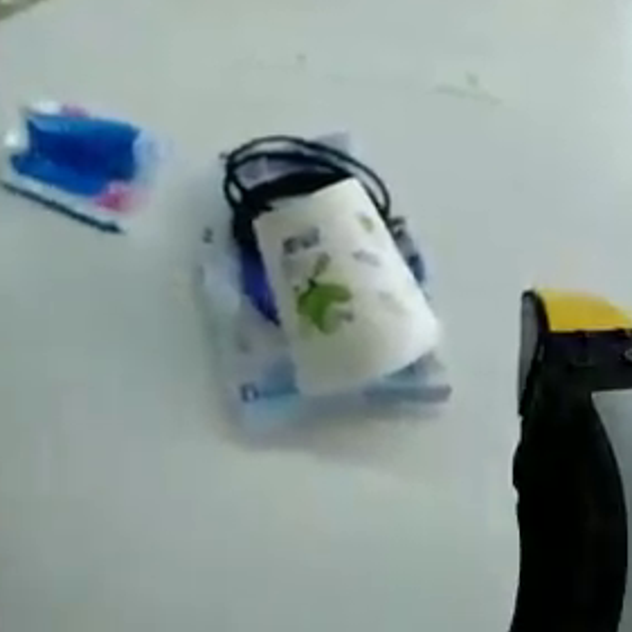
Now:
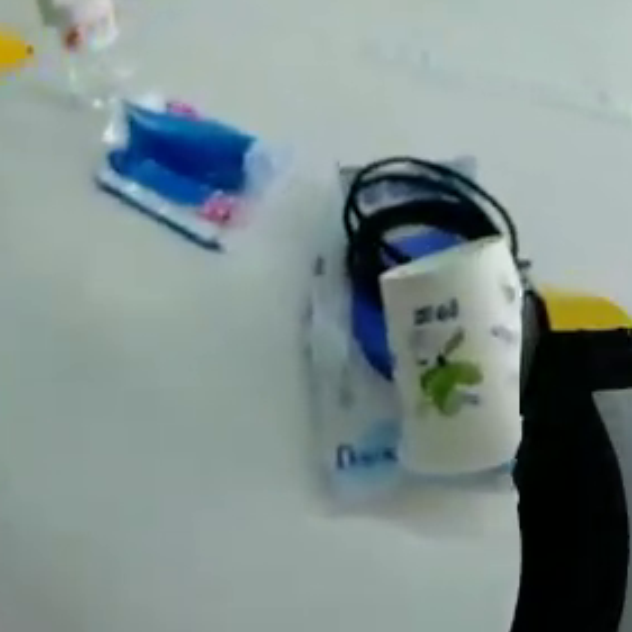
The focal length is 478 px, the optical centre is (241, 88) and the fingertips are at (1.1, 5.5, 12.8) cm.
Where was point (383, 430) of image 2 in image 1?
[280, 368]
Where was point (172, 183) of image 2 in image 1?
[70, 178]
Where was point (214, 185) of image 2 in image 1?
[110, 176]
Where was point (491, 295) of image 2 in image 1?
[350, 225]
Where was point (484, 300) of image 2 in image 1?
[343, 229]
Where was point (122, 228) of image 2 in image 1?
[28, 222]
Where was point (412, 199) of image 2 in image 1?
[289, 172]
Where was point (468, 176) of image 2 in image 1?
[340, 150]
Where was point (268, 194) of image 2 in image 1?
[160, 180]
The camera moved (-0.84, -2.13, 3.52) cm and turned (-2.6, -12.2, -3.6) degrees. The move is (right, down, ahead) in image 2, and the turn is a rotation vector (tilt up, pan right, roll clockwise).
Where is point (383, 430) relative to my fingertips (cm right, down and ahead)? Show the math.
Match in image 1: (280, 368)
Lens distortion: too large to triangulate
Depth ≈ 16.5 cm
Right of the camera ≈ 6.3 cm
Down from the camera ≈ 15.2 cm
Offset = (right, down, depth) - fingertips = (6.3, 15.2, 16.5) - (1.1, 5.5, 12.8) = (5.2, 9.7, 3.7) cm
Between the fingers? no
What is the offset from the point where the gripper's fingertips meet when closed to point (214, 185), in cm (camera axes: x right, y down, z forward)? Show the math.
Match in image 1: (110, 176)
Lens distortion: small
With the camera's turn undone = (110, 176) rotated by (2.6, 12.2, 3.6) degrees = (211, 146)
Disparity in y = 146 - 185 = -39 px
Pixels from centre = 146 - 88 = 58 px
Depth = (focal length × move down - pixels from centre × move ahead) / disparity = (478 × (-2.13) - 58 × 3.52) / (-39) = (-1018.14 - 204.16) / (-39) = -1222.3 / (-39) = 31.3 cm
Right of the camera = (x - centre x) × depth / focal length = (214 - 241) × 31.3 / 478 = -1.8 cm
Down from the camera = (y - centre y) × depth / focal length = (185 - 88) × 31.3 / 478 = 6.4 cm
Offset = (right, down, depth) - fingertips = (-1.8, 6.4, 31.3) - (1.1, 5.5, 12.8) = (-2.9, 0.9, 18.5) cm
Between the fingers? no
